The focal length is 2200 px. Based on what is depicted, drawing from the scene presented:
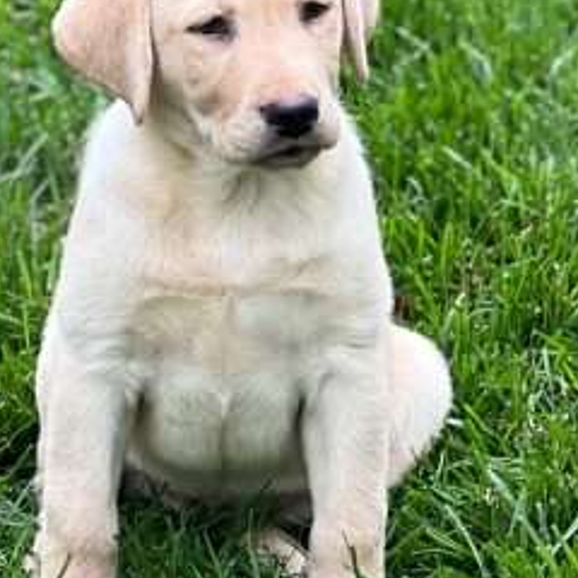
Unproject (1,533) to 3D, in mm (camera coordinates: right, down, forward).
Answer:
(-517, 438, 3968)

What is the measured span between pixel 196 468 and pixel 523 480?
0.59 meters

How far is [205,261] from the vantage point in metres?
3.57

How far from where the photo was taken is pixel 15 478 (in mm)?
4173

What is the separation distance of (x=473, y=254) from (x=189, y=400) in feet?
3.77

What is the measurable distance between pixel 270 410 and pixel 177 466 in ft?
0.80

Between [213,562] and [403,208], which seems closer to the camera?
[213,562]

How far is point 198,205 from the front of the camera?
360 cm

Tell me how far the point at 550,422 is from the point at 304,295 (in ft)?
2.35

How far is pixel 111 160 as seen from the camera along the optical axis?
12.2 feet

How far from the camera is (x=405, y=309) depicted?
14.9ft

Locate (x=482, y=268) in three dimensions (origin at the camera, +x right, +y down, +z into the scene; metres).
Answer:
(0.41, -0.04, 4.61)

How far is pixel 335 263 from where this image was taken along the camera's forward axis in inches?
142

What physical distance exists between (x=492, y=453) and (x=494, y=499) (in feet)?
0.63

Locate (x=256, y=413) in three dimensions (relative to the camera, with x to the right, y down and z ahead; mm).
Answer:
(-55, 208, 3702)

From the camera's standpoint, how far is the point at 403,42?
17.8 feet

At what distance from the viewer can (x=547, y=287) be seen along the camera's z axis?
14.7ft

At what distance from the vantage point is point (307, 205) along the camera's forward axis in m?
3.61

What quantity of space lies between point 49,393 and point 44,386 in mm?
90

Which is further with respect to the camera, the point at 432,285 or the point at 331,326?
the point at 432,285
